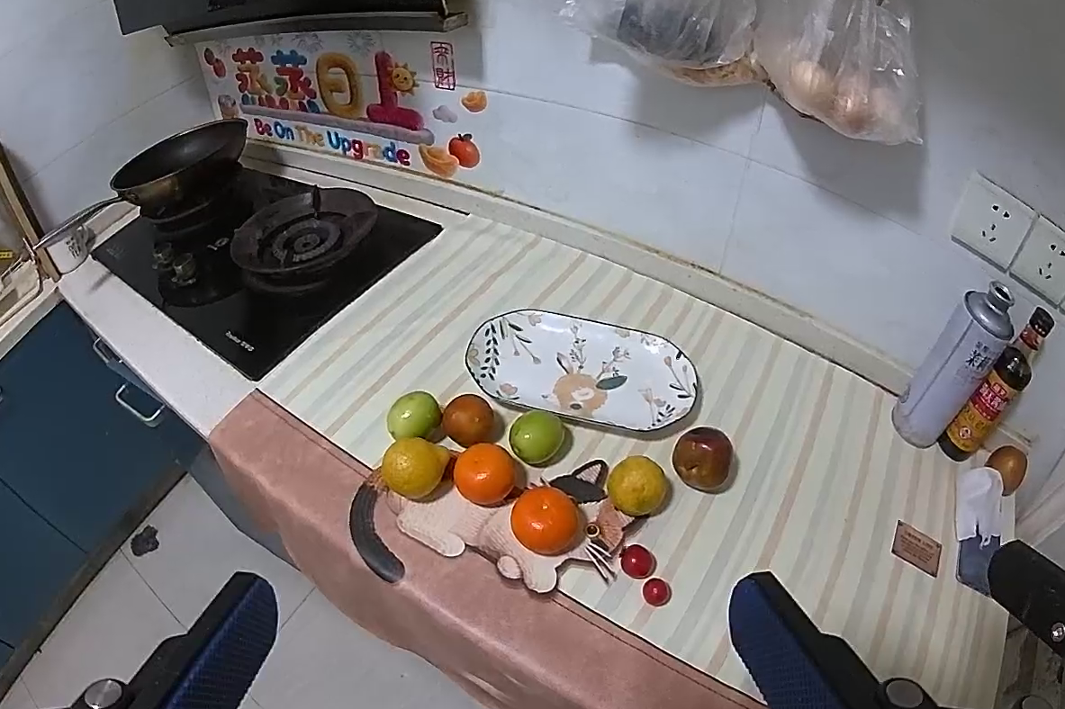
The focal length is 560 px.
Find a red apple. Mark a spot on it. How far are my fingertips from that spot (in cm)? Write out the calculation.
Where the fingertips would meet: at (500, 559), depth ≈ 13.1 cm
Red apple: at (705, 458), depth ≈ 53.6 cm
Ahead = object depth − fingertip depth = 53.6 − 13.1 = 40.5 cm
Right of the fingertips ≈ 20.7 cm
Down from the fingertips ≈ 0.9 cm
Total distance = √(ahead² + right² + down²) = √(40.5² + 20.7² + 0.9²) = 45.5 cm
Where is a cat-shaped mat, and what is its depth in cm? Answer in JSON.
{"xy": [489, 524], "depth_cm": 55.9}
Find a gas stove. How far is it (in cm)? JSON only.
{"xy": [268, 258], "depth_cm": 81.9}
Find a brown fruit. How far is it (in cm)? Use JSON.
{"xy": [468, 420], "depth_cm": 58.4}
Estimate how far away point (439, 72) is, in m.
0.736
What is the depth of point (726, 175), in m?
0.615
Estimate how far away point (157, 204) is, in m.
0.875
